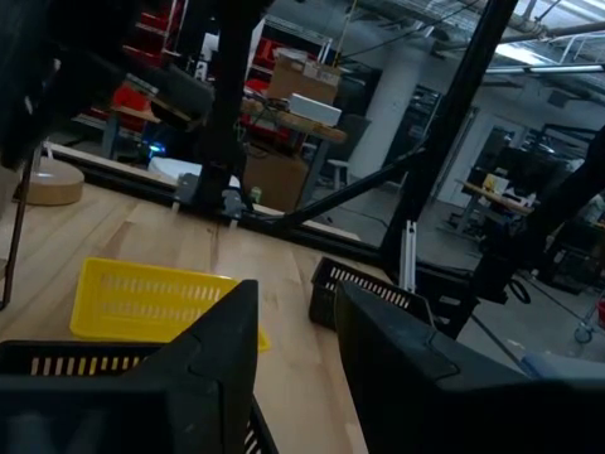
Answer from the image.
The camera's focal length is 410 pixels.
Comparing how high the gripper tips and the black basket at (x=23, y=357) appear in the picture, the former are higher.
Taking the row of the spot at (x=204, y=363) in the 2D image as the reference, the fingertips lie above it.
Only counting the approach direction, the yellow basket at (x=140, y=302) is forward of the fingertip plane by 0.253 m.
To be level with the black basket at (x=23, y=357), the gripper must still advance 0.114 m.
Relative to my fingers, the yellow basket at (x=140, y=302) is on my left.
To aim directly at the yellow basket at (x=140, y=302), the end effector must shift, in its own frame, down.
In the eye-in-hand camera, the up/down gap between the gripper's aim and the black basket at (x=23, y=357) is 0.105 m down.
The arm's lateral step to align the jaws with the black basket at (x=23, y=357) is 0.162 m left.
